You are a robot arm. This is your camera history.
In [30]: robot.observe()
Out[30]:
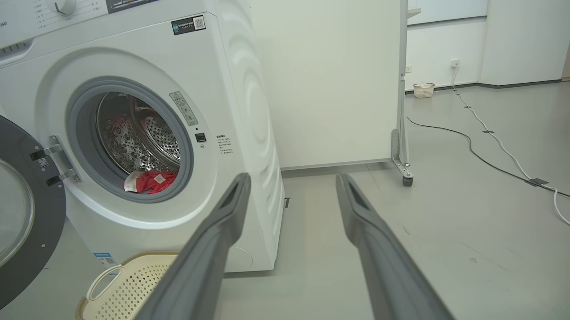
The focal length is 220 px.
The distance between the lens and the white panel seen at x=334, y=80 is 102 cm.
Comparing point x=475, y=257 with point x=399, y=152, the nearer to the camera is point x=475, y=257.
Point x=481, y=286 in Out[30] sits 57 cm from the camera.
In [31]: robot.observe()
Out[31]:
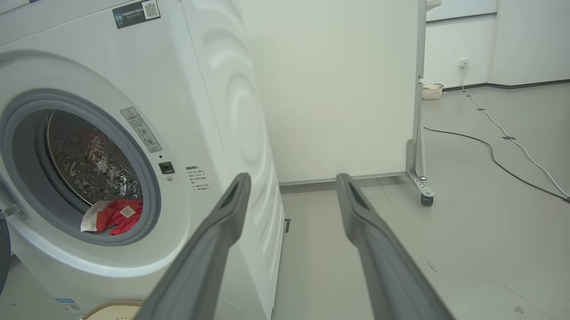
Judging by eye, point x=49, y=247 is 48 cm from the camera.
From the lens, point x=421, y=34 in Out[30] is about 292 cm away.
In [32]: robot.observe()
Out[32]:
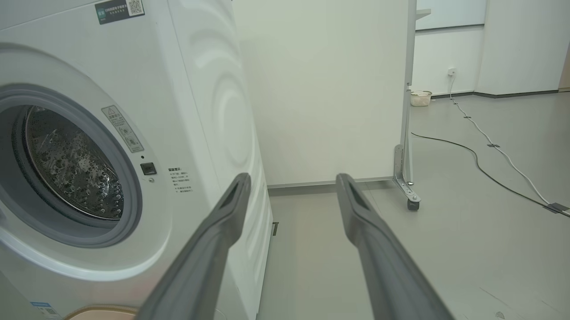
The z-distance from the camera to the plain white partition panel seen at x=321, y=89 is 89 cm.
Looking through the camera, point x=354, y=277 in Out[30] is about 66 cm away.
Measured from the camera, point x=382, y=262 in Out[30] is 7 cm away.
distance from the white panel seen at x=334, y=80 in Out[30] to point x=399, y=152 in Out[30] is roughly 51 cm
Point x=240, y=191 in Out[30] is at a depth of 10 cm.
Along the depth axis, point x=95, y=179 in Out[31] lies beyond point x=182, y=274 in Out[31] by 52 cm.
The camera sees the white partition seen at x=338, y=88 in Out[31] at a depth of 89 cm.
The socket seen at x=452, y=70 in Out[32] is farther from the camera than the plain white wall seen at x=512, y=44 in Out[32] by 58 cm.
